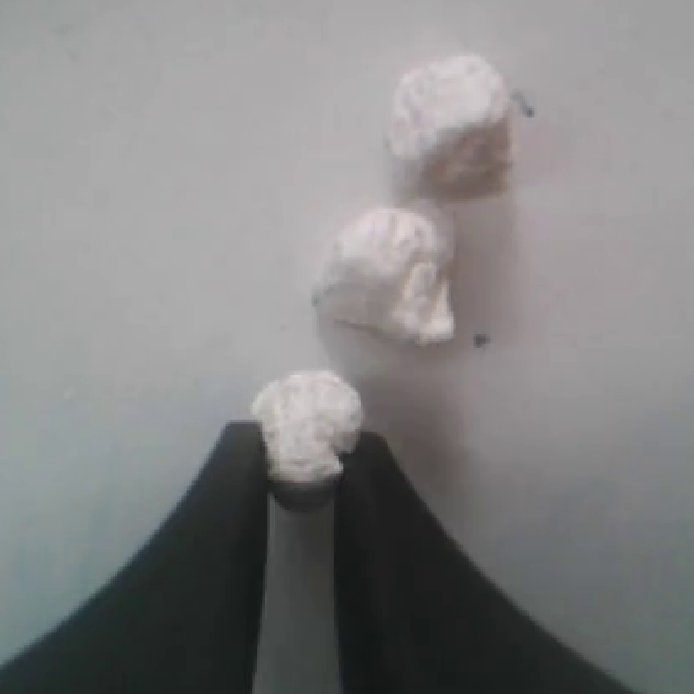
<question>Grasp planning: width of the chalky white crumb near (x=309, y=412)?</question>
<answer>14 mm</answer>
